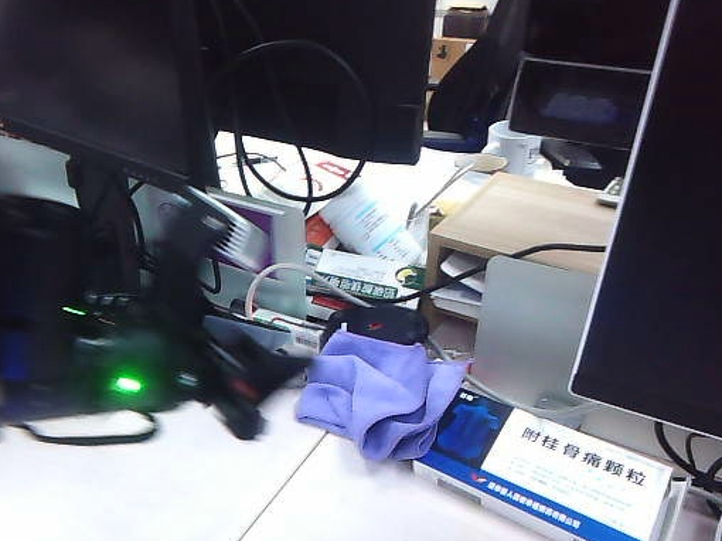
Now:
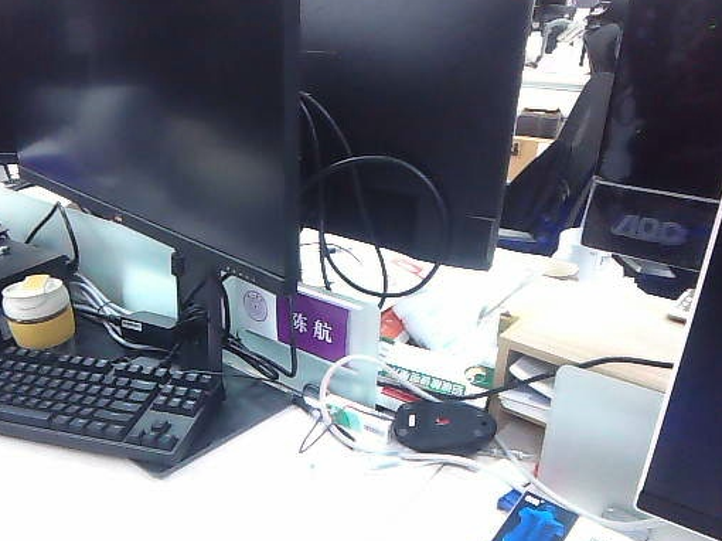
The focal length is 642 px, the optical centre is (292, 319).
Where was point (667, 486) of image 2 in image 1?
[601, 367]
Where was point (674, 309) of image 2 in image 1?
[604, 195]
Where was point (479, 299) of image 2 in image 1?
[408, 199]
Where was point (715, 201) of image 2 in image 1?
[646, 72]
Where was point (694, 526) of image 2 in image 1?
[627, 404]
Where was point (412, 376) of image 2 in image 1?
[343, 282]
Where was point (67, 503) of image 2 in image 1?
out of view
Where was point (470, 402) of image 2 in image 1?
[403, 305]
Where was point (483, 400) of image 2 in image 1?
[415, 300]
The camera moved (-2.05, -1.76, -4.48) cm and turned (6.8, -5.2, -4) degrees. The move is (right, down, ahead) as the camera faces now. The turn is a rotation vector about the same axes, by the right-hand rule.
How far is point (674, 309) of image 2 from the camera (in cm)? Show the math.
Same point in image 1: (604, 195)
Lens distortion: small
With the camera's turn undone = (604, 195) rotated by (-6.8, 5.2, 4) degrees = (680, 293)
Disparity in y = 293 − 309 = -16 px
Pixels from centre = 293 − 319 = -26 px
Depth = (focal length × move down − pixels from centre × move ahead) / disparity = (642 × (-1.76) − (-26) × (-4.48)) / (-16) = (-1129.92 − 116.48) / (-16) = -1246.4 / (-16) = 77.9 cm
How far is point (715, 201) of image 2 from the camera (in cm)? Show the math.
Same point in image 1: (646, 72)
Lens distortion: small
With the camera's turn undone = (646, 72) rotated by (-6.8, 5.2, 4) degrees = (726, 172)
Disparity in y = 172 − 201 = -29 px
Pixels from centre = 172 − 319 = -147 px
Depth = (focal length × move down − pixels from centre × move ahead) / disparity = (642 × (-1.76) − (-147) × (-4.48)) / (-29) = (-1129.92 − 658.56) / (-29) = -1788.48 / (-29) = 61.7 cm
